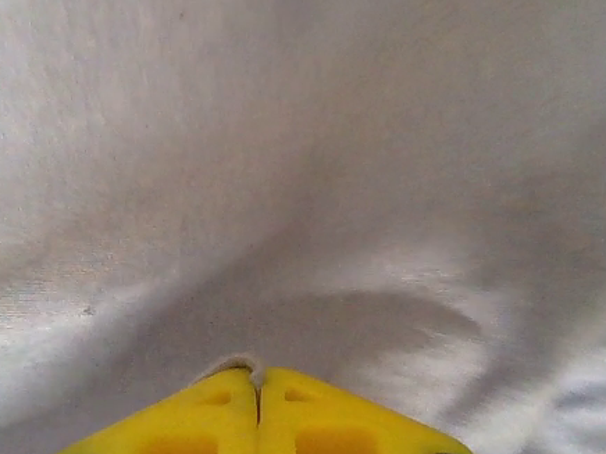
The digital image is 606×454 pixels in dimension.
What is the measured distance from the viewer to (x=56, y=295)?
0.13m

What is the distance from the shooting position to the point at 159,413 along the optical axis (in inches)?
2.95

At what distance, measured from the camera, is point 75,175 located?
12.1 cm

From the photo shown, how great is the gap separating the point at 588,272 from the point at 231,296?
0.272ft

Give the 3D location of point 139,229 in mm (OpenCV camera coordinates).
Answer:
(-38, 1, 124)

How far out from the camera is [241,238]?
12.6 cm

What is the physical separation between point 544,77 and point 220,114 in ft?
0.24

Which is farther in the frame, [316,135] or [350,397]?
[316,135]

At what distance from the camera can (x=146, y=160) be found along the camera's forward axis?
0.397 ft

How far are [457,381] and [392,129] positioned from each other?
0.207 feet

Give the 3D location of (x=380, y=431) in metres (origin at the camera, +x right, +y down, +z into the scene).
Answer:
(0.010, 0.026, 0.073)

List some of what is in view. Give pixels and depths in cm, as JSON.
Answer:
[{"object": "t-shirt", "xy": [220, 64], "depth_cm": 11.7}]

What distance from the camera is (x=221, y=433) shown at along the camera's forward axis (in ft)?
0.23

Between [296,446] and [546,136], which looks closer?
[296,446]

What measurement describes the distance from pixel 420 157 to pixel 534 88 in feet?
0.10

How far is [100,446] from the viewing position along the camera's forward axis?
6.7 cm

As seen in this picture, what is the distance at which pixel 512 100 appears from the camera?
123 millimetres

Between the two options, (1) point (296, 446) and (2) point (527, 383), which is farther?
(2) point (527, 383)
